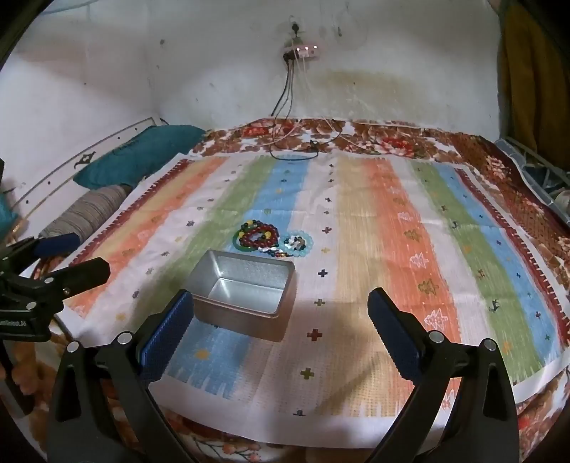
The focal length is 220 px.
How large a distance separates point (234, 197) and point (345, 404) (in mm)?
549

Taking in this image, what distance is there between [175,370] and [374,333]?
274mm

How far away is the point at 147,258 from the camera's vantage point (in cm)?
41.8

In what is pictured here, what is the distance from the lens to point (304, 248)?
0.413 meters

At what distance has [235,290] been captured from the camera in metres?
0.348

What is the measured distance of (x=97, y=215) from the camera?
0.552 metres

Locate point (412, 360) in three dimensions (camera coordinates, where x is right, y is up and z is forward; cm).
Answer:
(4.8, -4.7, 6.1)

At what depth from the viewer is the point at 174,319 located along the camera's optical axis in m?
0.085

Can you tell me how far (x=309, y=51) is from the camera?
755mm

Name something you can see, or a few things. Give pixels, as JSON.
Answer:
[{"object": "light blue bead bracelet", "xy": [299, 244]}, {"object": "green bangle", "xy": [237, 244]}]

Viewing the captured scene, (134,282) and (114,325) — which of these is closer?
(114,325)

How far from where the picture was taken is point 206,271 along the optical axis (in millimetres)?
331

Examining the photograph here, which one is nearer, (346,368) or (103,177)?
(346,368)

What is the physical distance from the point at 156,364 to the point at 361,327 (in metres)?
0.274

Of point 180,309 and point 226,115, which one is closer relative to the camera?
point 180,309

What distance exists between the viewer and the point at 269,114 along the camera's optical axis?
3.412 ft

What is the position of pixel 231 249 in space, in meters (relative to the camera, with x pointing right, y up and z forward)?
(-0.107, -0.034, 0.436)

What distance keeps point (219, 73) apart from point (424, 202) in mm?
1162
